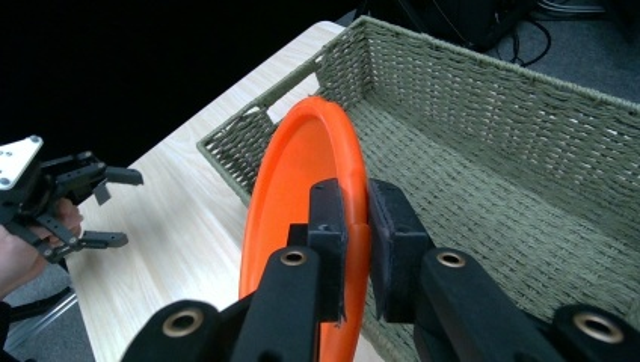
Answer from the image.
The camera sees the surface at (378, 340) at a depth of 21.0 cm.
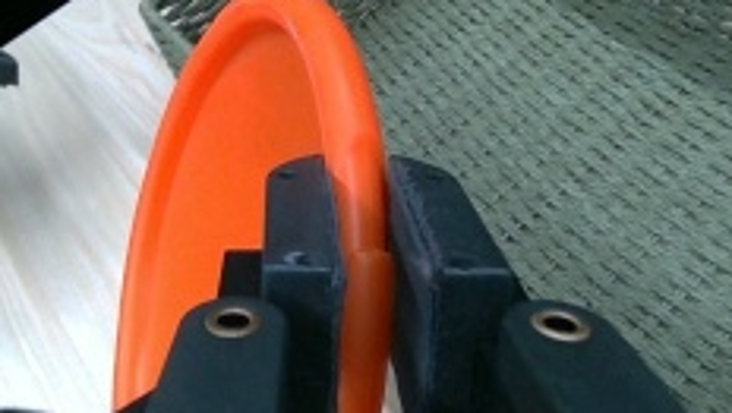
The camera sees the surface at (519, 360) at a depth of 6.7 cm.
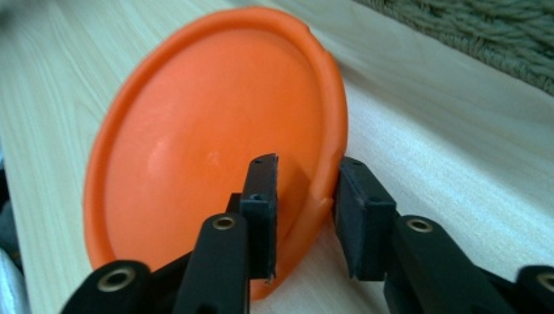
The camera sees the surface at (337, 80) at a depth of 9.5 cm.
